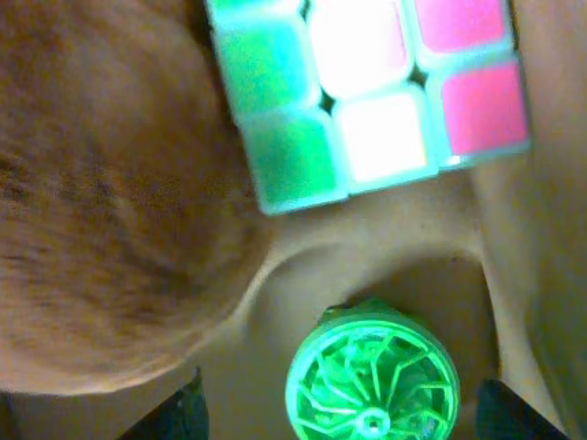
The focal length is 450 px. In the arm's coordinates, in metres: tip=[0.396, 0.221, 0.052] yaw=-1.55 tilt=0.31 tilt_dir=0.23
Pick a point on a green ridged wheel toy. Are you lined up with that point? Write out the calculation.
Green ridged wheel toy: at (371, 387)
Where the gripper would land: (337, 351)
Gap right in the picture ~ 0.010 m
Gap up in the picture ~ -0.009 m
Picture right, in the arm's axes = (cos(yaw), sin(yaw)) = (cos(-1.55), sin(-1.55)) = (0.021, -1.000)
Picture up, in the arm's axes = (-sin(yaw), cos(yaw)) = (1.000, 0.021)
Move = gap right * picture right + gap up * picture up = 0.010 * (0.021, -1.000) + (-0.009) * (1.000, 0.021) = (-0.009, -0.010) m
New position = tip + move = (0.396, 0.221) + (-0.009, -0.010) = (0.387, 0.211) m
Distance to move = sqrt((-0.009)**2 + (-0.010)**2) = 0.013 m
Lined up (within 0.02 m)? 0.013 < 0.02, so yes
